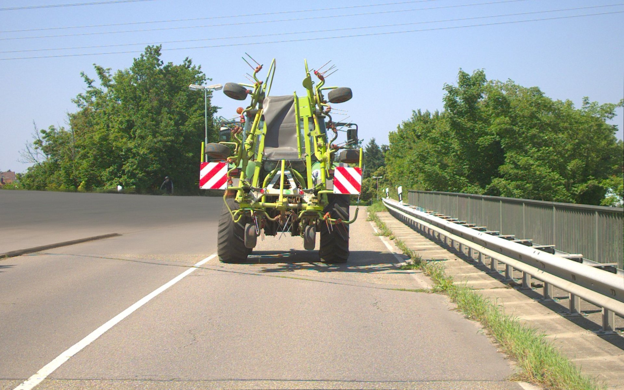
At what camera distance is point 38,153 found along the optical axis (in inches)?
2742

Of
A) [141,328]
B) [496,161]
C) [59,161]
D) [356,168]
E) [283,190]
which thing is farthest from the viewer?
[59,161]

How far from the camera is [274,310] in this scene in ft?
41.7

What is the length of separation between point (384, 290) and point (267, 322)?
3713 mm

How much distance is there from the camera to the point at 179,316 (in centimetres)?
1239

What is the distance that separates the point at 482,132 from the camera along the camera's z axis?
42827 millimetres

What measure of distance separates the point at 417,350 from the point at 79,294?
5.99 metres

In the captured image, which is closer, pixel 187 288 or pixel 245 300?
pixel 245 300

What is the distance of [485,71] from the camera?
45.0 meters

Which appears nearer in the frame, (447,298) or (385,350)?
(385,350)

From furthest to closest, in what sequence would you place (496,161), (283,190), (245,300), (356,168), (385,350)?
(496,161) → (356,168) → (283,190) → (245,300) → (385,350)

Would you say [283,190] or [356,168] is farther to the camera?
[356,168]

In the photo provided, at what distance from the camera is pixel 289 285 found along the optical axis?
51.5 ft

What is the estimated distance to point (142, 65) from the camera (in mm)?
72482

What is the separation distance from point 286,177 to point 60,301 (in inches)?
213

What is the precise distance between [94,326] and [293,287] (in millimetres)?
4518

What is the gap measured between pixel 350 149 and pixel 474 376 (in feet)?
30.7

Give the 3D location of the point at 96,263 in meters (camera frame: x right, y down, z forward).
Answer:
(-3.73, 1.25, 19.43)

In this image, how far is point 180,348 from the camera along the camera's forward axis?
9.85 metres

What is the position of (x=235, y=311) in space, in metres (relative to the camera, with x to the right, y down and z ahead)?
(-0.84, 1.36, 12.63)

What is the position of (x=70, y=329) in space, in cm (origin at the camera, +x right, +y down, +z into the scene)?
(-240, 138, 1116)

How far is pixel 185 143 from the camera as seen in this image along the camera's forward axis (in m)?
70.7

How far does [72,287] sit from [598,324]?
753 cm
